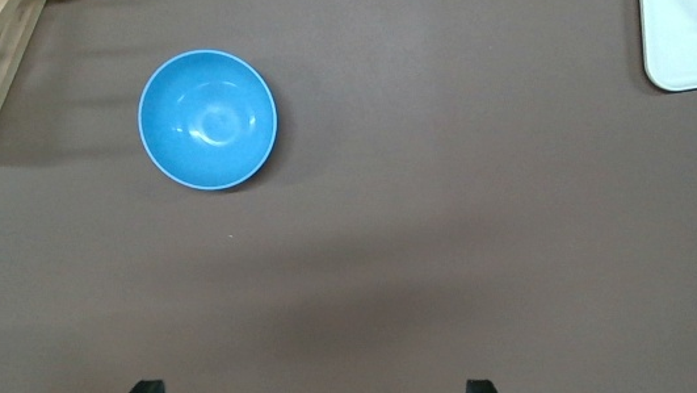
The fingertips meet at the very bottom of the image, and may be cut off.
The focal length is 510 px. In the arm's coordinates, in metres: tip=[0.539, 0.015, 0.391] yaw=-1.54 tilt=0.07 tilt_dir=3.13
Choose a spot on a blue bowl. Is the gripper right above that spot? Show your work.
Blue bowl: at (206, 111)
Where the gripper would land: (341, 197)
Offset right in the image ≈ -0.138 m
Offset up in the image ≈ 0.097 m
Image right, in the arm's axes = (cos(yaw), sin(yaw)) = (cos(-1.54), sin(-1.54)) = (0.031, -1.000)
Image up, in the arm's axes = (-sin(yaw), cos(yaw)) = (1.000, 0.031)
Move = offset right · image right + offset up · image up = -0.138 · (0.031, -1.000) + 0.097 · (1.000, 0.031) = (0.093, 0.141) m
Target = tip + move = (0.539, 0.015) + (0.093, 0.141) = (0.632, 0.156) m
Length of the move = √(0.093² + 0.141²) = 0.169 m
Lined up (within 0.02 m)? 0.169 ≥ 0.02, so no
